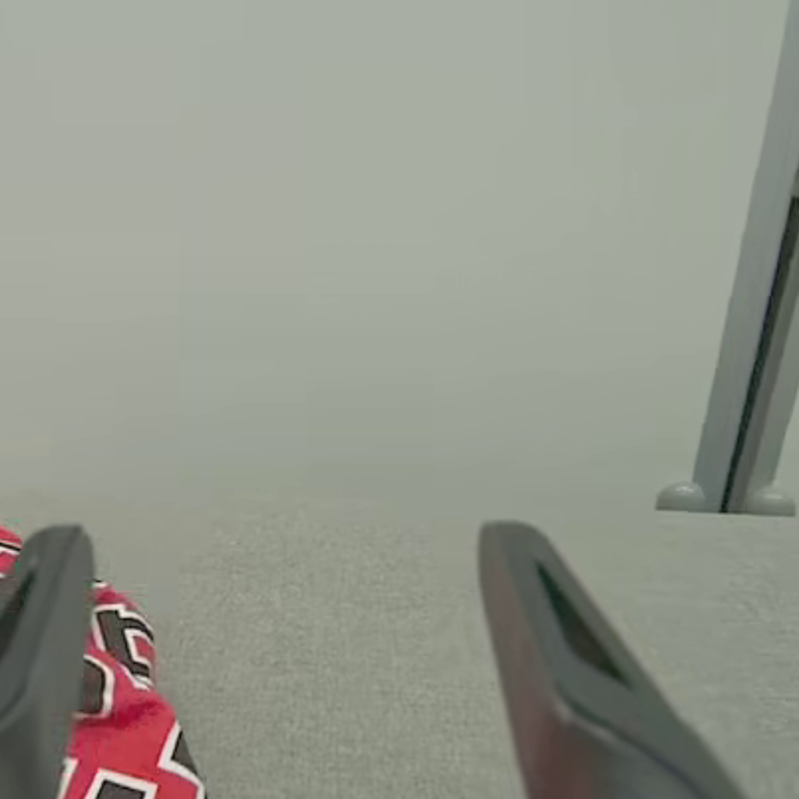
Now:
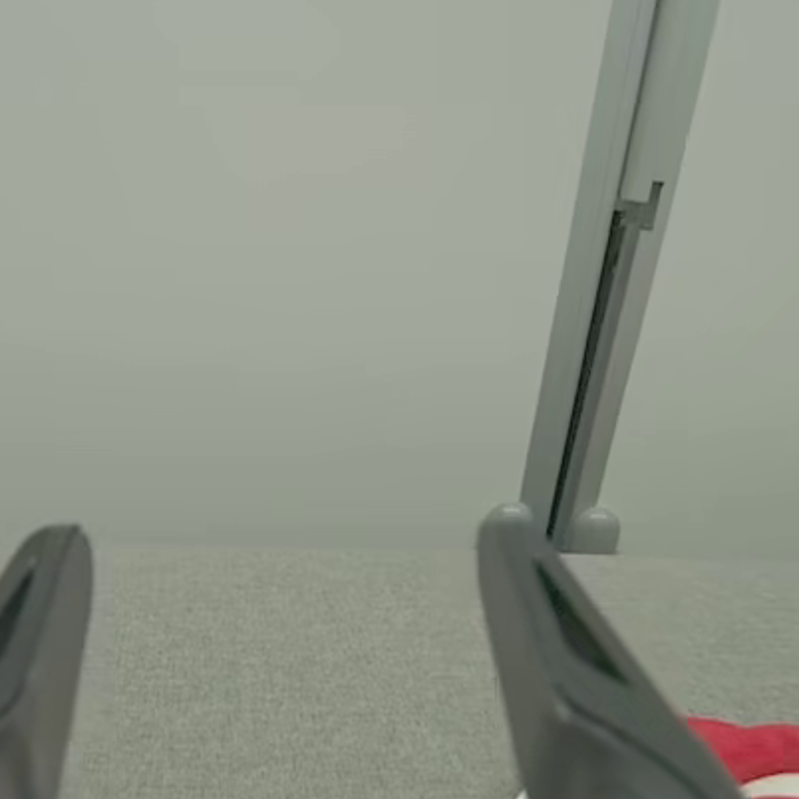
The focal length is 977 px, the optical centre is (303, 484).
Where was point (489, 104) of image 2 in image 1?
[668, 94]
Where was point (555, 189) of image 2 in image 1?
[733, 174]
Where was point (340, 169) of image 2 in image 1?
[523, 160]
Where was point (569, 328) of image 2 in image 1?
[745, 309]
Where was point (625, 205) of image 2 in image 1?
out of view
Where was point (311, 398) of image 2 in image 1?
[489, 377]
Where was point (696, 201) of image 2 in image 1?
out of view
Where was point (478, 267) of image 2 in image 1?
[654, 250]
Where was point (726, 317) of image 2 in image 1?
out of view
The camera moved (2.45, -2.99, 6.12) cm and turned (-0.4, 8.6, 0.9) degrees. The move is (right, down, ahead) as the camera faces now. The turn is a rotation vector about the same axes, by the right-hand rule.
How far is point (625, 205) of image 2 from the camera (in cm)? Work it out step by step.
Match in image 1: out of view, so can't triangulate
Depth ≈ 72.1 cm
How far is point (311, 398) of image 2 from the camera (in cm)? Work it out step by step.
Match in image 1: (489, 377)
Lens distortion: small
Without the rotation = (489, 377) rotated by (0.4, -8.6, -0.9) degrees = (339, 370)
Parallax in x = 339 - 311 = 28 px
Pixels from centre = 339 - 303 = 36 px
Depth = (focal length * move right - pixels from centre * move ahead) / parallax = (977 * 2.45 - 36 * 6.12) / 28 = (2393.65 - 220.32) / 28 = 2173.33 / 28 = 77.6 cm
